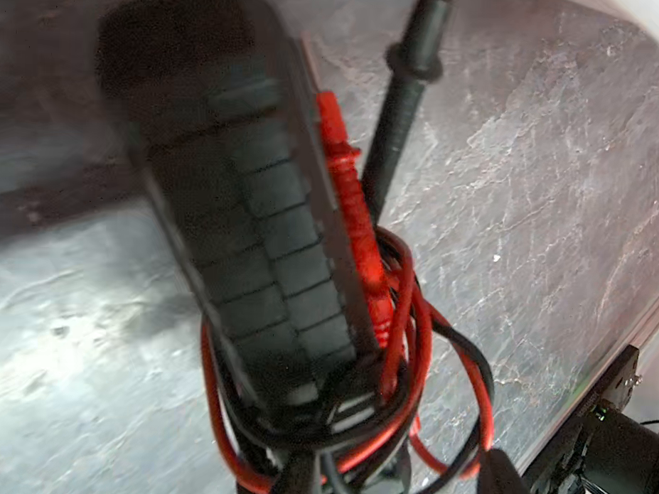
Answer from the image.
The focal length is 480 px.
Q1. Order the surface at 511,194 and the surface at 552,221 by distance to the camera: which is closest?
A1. The surface at 511,194 sits closer.

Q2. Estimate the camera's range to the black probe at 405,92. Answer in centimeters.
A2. Approximately 9.5 cm.

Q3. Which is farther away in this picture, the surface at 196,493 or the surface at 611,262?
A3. The surface at 611,262 is deeper.

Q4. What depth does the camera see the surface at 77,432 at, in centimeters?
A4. About 14.6 cm.

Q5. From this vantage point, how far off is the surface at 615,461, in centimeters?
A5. The camera is 37.2 cm from the surface at 615,461.

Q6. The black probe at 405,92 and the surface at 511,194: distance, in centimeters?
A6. 17.0 cm or so.

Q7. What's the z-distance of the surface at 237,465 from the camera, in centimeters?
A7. About 10.9 cm from the camera.

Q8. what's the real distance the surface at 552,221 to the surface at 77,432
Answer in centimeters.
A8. They're about 25.5 cm apart.

